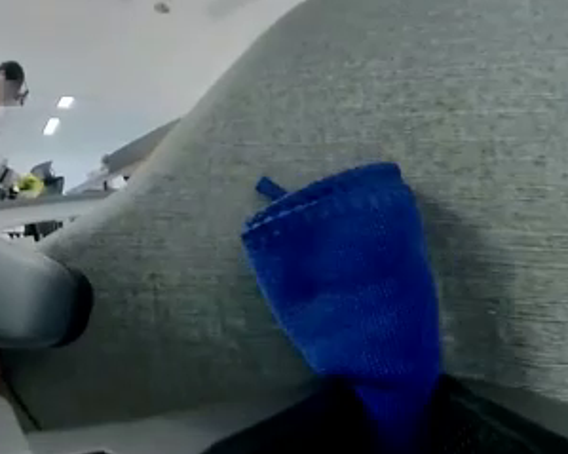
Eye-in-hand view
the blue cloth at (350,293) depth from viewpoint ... 8.9 centimetres.
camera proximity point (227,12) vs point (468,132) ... Point (468,132).
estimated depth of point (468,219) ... 7.6 centimetres.
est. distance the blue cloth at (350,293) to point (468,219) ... 4.5 centimetres.
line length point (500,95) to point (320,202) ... 7.1 centimetres.
